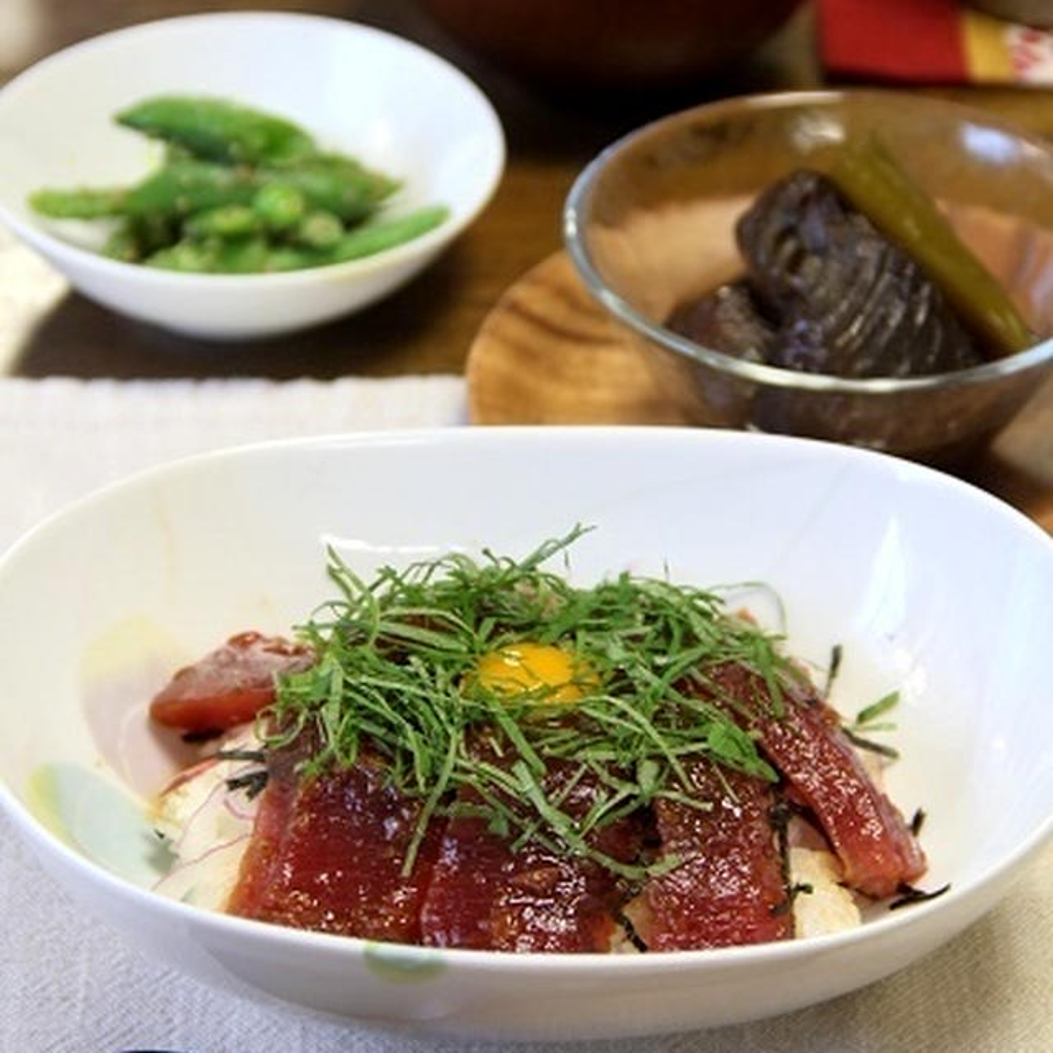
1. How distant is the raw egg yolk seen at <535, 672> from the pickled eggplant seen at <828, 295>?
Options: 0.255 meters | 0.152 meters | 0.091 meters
0.152 meters
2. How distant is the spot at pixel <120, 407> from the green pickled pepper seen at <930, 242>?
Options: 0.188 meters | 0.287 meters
0.188 meters
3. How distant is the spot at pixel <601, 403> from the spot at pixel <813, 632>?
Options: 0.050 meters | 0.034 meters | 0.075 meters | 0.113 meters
0.113 meters
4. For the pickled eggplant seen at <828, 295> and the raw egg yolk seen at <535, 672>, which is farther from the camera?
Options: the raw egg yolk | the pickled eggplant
the pickled eggplant
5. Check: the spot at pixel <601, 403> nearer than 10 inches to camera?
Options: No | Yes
No
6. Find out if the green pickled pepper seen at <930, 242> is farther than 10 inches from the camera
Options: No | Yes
Yes
